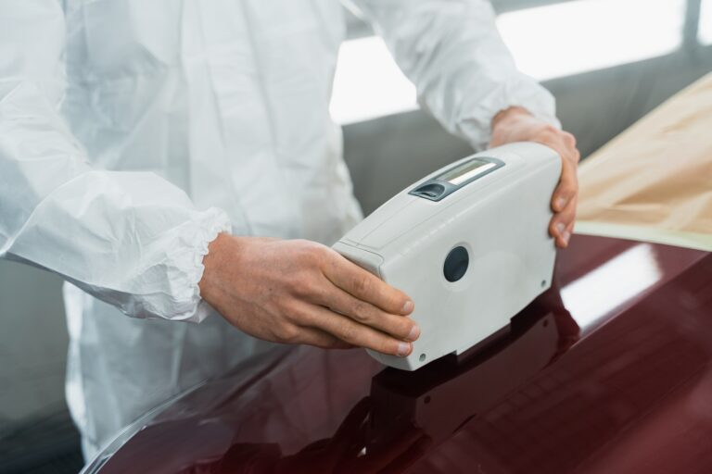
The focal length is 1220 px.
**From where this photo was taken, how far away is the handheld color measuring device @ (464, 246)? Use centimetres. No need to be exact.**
About 100 cm

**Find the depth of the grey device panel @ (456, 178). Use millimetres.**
About 1026 mm

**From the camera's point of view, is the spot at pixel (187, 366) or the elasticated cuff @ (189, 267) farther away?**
The spot at pixel (187, 366)

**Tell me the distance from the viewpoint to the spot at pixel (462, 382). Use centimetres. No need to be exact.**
About 102 cm

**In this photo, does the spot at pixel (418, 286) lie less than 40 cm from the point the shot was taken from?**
No

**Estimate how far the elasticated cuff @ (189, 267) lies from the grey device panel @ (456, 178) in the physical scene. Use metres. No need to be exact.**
About 0.24 m

